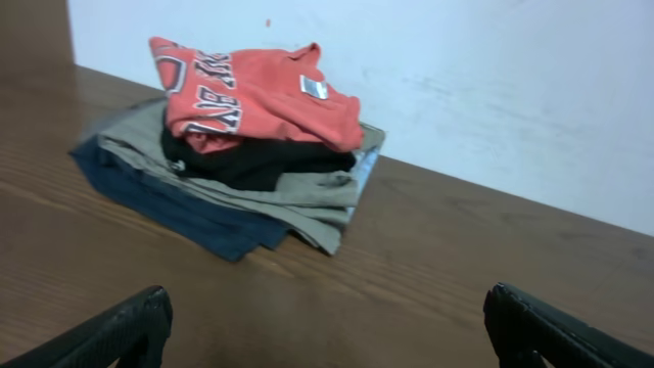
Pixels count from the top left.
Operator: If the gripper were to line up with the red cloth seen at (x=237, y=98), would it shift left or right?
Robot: Left, I think.
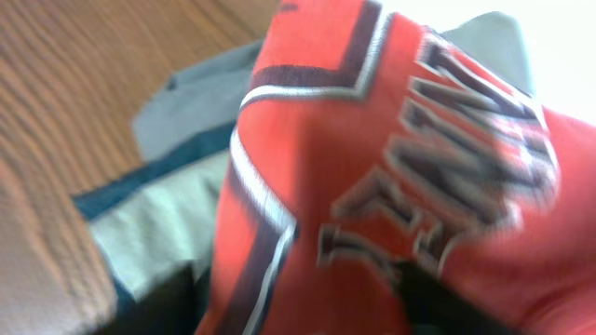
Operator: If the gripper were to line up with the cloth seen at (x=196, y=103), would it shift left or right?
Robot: Left, I think.
